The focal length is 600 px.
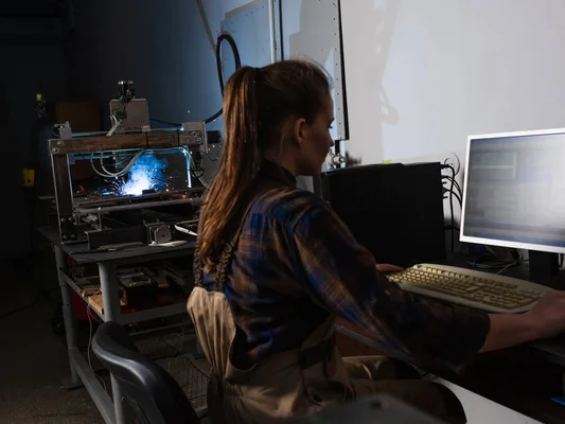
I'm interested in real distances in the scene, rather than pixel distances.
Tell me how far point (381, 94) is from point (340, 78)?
0.87ft

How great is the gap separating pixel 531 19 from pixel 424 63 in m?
0.43

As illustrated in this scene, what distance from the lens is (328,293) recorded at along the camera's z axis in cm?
100

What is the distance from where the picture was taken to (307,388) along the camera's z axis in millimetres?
1100

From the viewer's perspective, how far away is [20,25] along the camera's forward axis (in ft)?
20.5

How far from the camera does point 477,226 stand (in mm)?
1695

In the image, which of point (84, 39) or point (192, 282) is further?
point (84, 39)

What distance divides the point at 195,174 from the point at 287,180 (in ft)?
5.06

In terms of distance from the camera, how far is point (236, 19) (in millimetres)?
3333

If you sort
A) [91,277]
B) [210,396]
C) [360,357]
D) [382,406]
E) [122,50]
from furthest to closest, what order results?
[122,50] → [91,277] → [360,357] → [210,396] → [382,406]

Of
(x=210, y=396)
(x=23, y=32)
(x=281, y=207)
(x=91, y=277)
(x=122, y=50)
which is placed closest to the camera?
(x=281, y=207)

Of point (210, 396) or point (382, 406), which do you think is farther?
point (210, 396)

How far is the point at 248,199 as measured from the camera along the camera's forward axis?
1.13 m

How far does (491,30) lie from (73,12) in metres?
5.29

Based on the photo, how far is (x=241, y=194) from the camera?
1.13 meters

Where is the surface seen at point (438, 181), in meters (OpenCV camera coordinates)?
(0.49, -0.10, 1.89)

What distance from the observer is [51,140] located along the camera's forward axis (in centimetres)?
241

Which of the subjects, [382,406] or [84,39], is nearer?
[382,406]

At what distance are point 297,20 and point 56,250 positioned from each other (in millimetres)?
1627

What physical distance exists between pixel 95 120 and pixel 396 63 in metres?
4.17

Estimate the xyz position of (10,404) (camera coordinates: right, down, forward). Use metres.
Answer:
(-1.31, 0.92, 2.87)

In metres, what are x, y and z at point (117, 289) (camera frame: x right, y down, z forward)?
(-0.62, 0.29, 2.26)

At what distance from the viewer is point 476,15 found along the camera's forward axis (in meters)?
1.86
